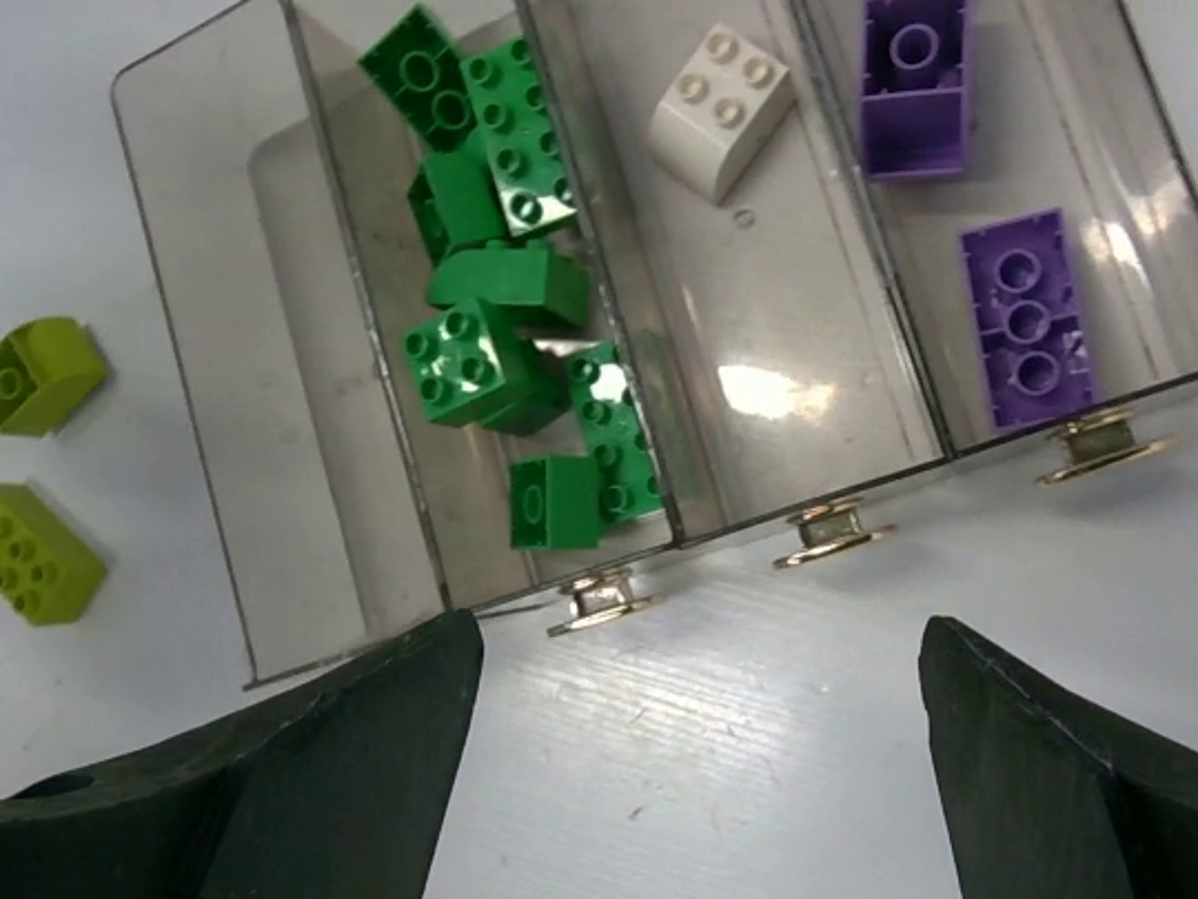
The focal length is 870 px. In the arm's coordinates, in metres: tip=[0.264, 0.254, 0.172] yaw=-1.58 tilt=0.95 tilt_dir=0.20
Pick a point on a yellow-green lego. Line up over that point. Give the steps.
Yellow-green lego: pixel (52, 365)
Where the gripper would land: (849, 601)
Offset right in the image ≈ -0.335 m
Offset up in the image ≈ 0.098 m
Image right, in the arm's axes = (cos(yaw), sin(yaw)) = (cos(-1.58), sin(-1.58)) = (-0.009, -1.000)
Image up, in the arm's axes = (-sin(yaw), cos(yaw)) = (1.000, -0.009)
Move = offset right * image right + offset up * image up = -0.335 * (-0.009, -1.000) + 0.098 * (1.000, -0.009) = (0.101, 0.334) m
New position = tip + move = (0.264, 0.254) + (0.101, 0.334) = (0.365, 0.588) m
Distance to move = sqrt(0.101^2 + 0.334^2) = 0.349 m
Lined up before the move (within 0.02 m)? 0.349 >= 0.02, so no
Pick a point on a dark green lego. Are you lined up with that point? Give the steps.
Dark green lego: pixel (411, 65)
Where the gripper would land: (849, 601)
Offset right in the image ≈ -0.151 m
Offset up in the image ≈ 0.194 m
Image right, in the arm's axes = (cos(yaw), sin(yaw)) = (cos(-1.58), sin(-1.58)) = (-0.009, -1.000)
Image up, in the arm's axes = (-sin(yaw), cos(yaw)) = (1.000, -0.009)
Move = offset right * image right + offset up * image up = -0.151 * (-0.009, -1.000) + 0.194 * (1.000, -0.009) = (0.195, 0.149) m
New position = tip + move = (0.264, 0.254) + (0.195, 0.149) = (0.459, 0.403) m
Distance to move = sqrt(0.195^2 + 0.149^2) = 0.245 m
Lined up (within 0.02 m)? 0.245 >= 0.02, so no
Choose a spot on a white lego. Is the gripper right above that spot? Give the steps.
White lego: pixel (733, 94)
Where the gripper would land: (849, 601)
Offset right in the image ≈ -0.033 m
Offset up in the image ≈ 0.170 m
Image right, in the arm's axes = (cos(yaw), sin(yaw)) = (cos(-1.58), sin(-1.58)) = (-0.009, -1.000)
Image up, in the arm's axes = (-sin(yaw), cos(yaw)) = (1.000, -0.009)
Move = offset right * image right + offset up * image up = -0.033 * (-0.009, -1.000) + 0.170 * (1.000, -0.009) = (0.170, 0.031) m
New position = tip + move = (0.264, 0.254) + (0.170, 0.031) = (0.434, 0.285) m
Distance to move = sqrt(0.170^2 + 0.031^2) = 0.173 m
Lined up (within 0.02 m)? 0.173 >= 0.02, so no
